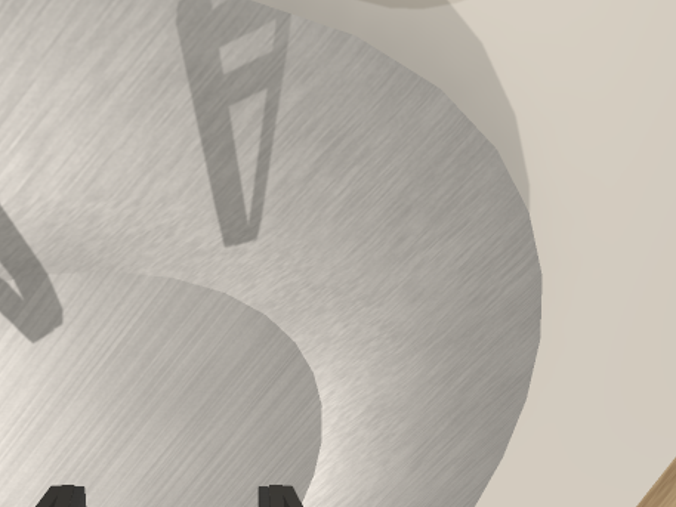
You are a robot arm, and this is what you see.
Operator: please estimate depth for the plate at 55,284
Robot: ~5.6 in.
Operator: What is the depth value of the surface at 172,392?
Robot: ~6.8 in.
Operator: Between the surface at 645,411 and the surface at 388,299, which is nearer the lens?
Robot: The surface at 388,299.
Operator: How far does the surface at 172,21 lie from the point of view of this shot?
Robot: ~4.5 in.
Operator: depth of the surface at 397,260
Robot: ~6.8 in.
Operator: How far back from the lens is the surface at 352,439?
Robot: ~8.4 in.
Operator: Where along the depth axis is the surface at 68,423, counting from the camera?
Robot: ~6.4 in.
